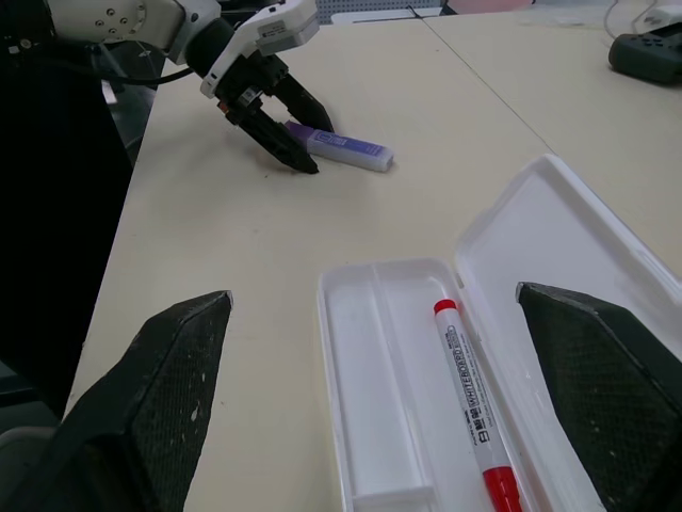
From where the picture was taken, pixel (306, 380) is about 230 mm away.
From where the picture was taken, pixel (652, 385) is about 61 mm away.
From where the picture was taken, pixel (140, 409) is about 58 mm away.
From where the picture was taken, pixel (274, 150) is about 356 mm away.
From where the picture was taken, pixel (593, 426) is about 73 mm away.
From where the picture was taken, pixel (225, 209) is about 326 mm away.
